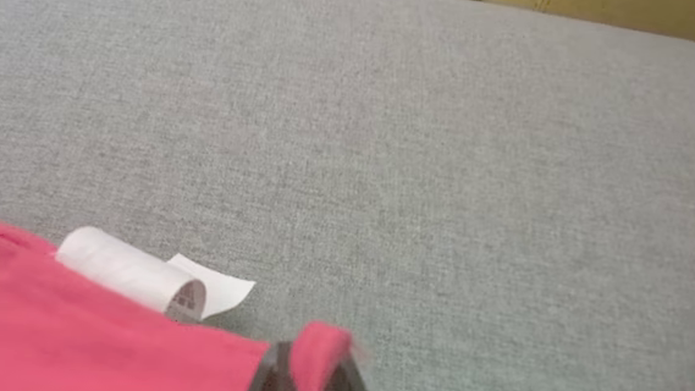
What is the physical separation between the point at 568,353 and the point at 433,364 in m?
0.042

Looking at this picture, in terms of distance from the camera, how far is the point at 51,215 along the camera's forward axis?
18.1 centimetres

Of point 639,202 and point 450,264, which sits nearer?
point 450,264

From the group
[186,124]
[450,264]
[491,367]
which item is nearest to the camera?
[491,367]

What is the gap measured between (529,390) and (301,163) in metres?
0.105

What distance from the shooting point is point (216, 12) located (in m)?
0.277

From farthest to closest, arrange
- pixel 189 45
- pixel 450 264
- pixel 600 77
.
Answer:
pixel 600 77 > pixel 189 45 > pixel 450 264

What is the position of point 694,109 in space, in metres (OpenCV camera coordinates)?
(0.149, -0.036, 0.281)

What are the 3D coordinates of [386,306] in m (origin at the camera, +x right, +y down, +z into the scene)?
(0.012, 0.033, 0.179)

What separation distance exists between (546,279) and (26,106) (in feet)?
0.615

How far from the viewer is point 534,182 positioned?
227mm

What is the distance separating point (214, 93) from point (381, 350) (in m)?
0.120

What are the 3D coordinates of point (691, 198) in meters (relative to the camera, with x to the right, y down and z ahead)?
(0.127, 0.002, 0.236)

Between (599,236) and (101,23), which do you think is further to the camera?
(101,23)

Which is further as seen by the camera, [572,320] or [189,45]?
[189,45]

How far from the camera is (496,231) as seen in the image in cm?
20.7

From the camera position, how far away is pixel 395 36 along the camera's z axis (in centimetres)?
28.2

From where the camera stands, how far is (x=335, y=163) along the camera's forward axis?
216mm

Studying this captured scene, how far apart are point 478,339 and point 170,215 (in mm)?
102

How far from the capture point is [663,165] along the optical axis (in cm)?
24.7

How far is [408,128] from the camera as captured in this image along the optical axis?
23.6 centimetres

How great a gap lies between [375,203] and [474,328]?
5.4 cm

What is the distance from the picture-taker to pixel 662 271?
0.207 metres
